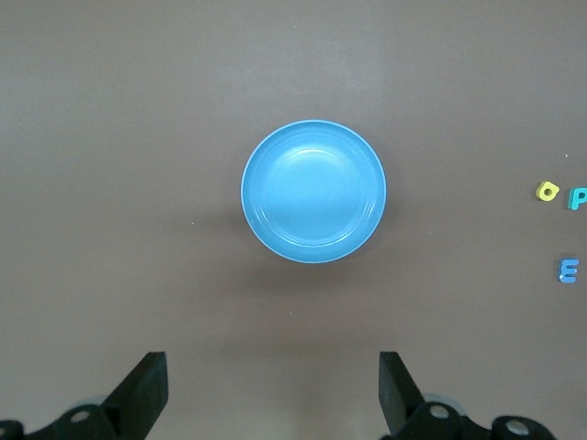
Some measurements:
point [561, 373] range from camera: 569 millimetres.
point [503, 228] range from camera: 520 millimetres.
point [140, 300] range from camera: 554 millimetres.
